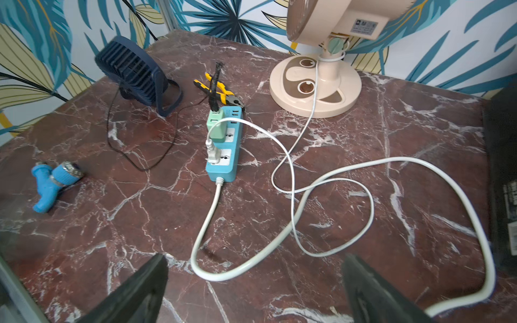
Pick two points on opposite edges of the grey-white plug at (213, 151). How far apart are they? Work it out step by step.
Physical span ≈ 4.1 cm
Edges: (212, 140), (215, 163)
Span in pixels = √((215 − 212)² + (163 − 140)²) = 23 px
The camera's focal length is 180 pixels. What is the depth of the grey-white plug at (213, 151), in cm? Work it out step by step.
Distance = focal length × physical span / span in pixels = 180 × 4.1 / 23 = 32.1 cm
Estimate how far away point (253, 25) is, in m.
0.584
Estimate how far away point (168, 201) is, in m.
0.327
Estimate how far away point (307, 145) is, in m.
0.370
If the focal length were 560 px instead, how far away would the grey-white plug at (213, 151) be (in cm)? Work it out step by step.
Distance = focal length × physical span / span in pixels = 560 × 4.1 / 23 = 99.8 cm
